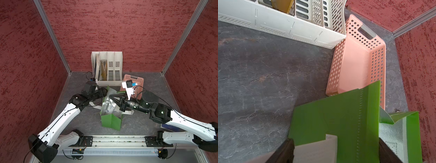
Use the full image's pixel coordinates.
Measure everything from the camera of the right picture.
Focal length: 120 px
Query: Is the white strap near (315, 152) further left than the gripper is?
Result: Yes
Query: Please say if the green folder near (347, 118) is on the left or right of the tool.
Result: Right
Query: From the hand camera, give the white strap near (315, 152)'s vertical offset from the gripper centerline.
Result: Down 1.7 centimeters
